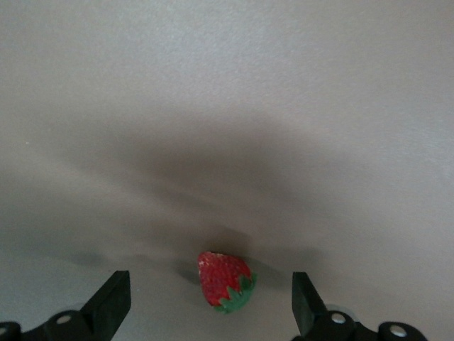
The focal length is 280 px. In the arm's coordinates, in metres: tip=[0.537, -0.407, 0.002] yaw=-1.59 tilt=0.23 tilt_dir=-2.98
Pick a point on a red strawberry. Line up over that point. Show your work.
Red strawberry: pixel (228, 280)
Going straight down, the gripper lands at: (211, 277)
Gap right in the image ≈ 0.010 m
Gap up in the image ≈ 0.008 m
Image right, in the arm's axes = (cos(yaw), sin(yaw)) = (cos(-1.59), sin(-1.59)) = (-0.019, -1.000)
Image up, in the arm's axes = (-sin(yaw), cos(yaw)) = (1.000, -0.019)
Move = gap right × image right + gap up × image up = 0.010 × (-0.019, -1.000) + 0.008 × (1.000, -0.019) = (0.008, -0.010) m
Goal = tip + move = (0.537, -0.407) + (0.008, -0.010) = (0.545, -0.417) m
Length of the move = √(0.008² + (-0.010)²) = 0.013 m
Lined up to begin with (within 0.02 m)? 0.013 < 0.02, so yes
